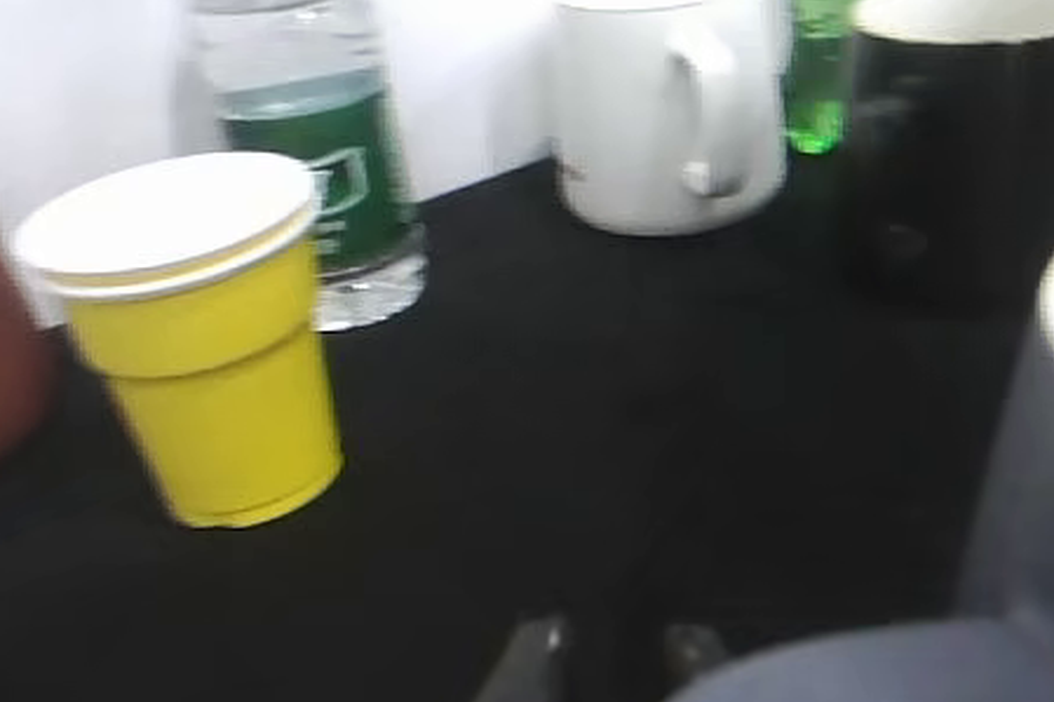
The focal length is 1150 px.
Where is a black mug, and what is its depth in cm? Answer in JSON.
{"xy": [982, 144], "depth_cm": 33.7}
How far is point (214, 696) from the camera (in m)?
0.255
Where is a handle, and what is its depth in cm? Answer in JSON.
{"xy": [717, 172], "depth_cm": 41.2}
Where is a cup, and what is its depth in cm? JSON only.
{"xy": [665, 66], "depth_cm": 40.5}
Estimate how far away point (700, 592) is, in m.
0.264
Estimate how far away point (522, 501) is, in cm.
30.3
